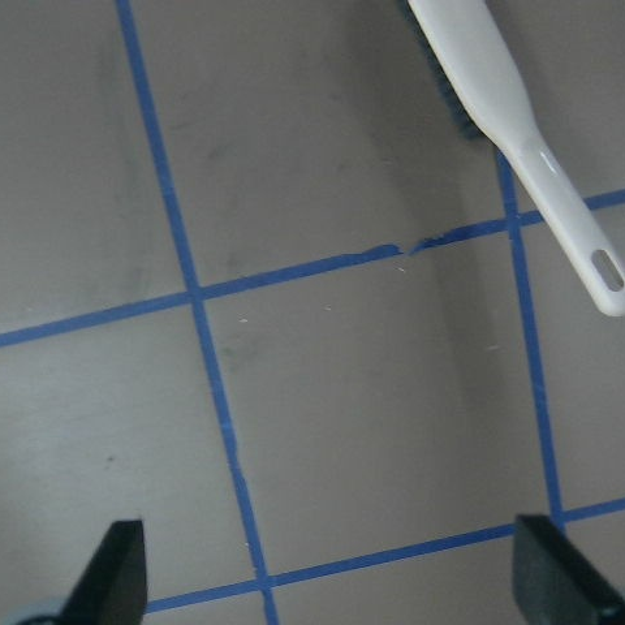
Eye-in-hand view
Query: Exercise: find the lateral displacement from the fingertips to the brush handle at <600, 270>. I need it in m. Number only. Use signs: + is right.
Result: +0.183
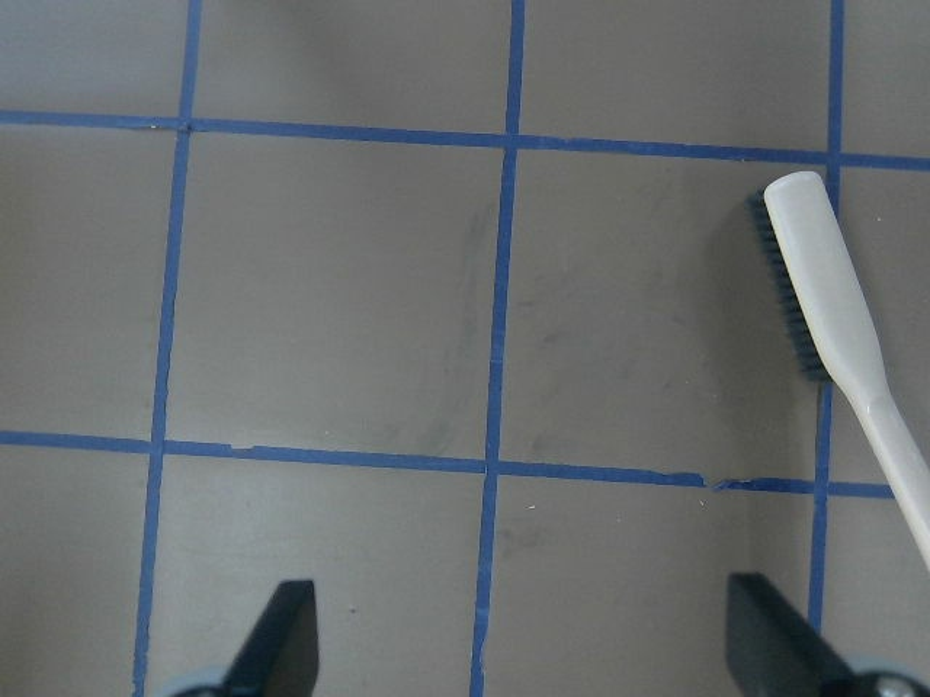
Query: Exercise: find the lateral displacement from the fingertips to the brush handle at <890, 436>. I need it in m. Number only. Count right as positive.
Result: +0.254
